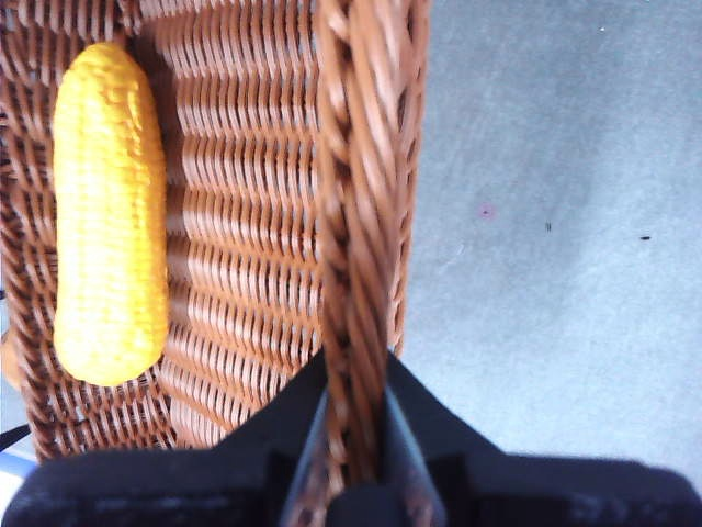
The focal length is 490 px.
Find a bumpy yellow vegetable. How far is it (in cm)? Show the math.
Position in the image: (111, 324)
Opposite edges: (110, 44), (110, 384)
Apparent span = 384 − 44 = 340 px
Real span ≈ 14.0 cm
Distance from the camera = focal length × real span / apparent span = 490 × 14.0 / 340 = 20.2 cm
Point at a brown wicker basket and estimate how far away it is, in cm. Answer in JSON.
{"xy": [230, 65], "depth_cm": 18.6}
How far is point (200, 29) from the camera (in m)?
0.19
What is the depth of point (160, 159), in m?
0.21
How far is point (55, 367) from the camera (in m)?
0.23
